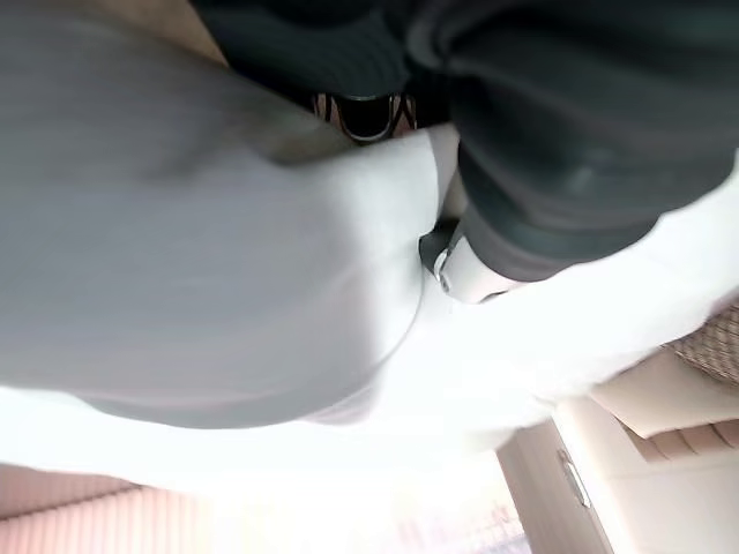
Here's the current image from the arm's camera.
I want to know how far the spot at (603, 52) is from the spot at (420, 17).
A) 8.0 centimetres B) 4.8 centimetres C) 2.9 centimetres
B)
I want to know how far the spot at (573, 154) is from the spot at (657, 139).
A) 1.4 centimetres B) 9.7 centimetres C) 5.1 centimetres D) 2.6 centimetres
D)
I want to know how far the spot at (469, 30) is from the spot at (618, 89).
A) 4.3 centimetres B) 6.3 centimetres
A)
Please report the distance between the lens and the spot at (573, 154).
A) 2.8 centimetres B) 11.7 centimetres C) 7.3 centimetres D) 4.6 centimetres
B)
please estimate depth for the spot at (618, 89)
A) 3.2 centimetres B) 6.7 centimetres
B)
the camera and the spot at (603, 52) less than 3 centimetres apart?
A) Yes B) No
B)
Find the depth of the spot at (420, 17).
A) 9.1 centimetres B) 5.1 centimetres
A)
